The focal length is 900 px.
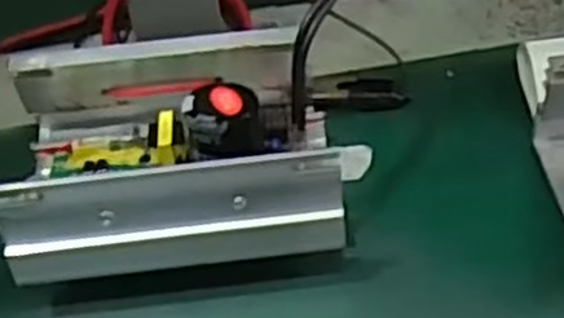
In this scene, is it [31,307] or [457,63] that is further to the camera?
[457,63]

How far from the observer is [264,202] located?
13.47 inches

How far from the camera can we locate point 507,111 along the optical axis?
41.8cm

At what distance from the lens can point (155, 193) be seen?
339mm

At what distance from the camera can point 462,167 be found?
1.323 ft

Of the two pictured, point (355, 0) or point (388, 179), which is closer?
point (388, 179)

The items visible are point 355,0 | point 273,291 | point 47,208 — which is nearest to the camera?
point 47,208

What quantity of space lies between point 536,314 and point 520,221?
4.4 centimetres

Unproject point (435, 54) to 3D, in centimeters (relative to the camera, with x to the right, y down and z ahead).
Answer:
(7.6, -5.2, 44.6)

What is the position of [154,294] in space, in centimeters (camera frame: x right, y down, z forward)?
(-5.4, 5.7, 37.9)

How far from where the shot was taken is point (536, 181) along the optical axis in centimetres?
39.4

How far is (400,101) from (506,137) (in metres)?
0.052

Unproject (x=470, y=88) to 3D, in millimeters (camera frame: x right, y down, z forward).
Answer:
(90, -34, 430)

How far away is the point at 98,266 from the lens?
14.06 inches

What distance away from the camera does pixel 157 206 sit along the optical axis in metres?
0.341

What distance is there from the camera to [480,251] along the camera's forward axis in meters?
0.376

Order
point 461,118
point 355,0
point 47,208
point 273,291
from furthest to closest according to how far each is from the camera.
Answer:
point 355,0
point 461,118
point 273,291
point 47,208

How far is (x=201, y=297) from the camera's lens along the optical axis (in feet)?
1.232

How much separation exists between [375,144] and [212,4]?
3.90 inches

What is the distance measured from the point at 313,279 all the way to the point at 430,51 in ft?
0.458

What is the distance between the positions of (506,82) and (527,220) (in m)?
0.078

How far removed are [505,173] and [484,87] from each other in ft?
0.168
